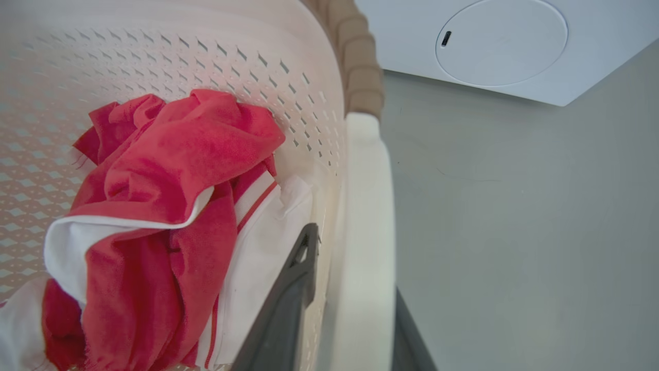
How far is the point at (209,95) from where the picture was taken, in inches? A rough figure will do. About 6 in.
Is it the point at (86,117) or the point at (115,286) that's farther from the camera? The point at (86,117).
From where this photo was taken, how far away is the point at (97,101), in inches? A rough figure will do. About 7 in.
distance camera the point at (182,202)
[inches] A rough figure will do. About 4 in.
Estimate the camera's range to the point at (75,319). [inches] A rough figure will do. About 5 in.
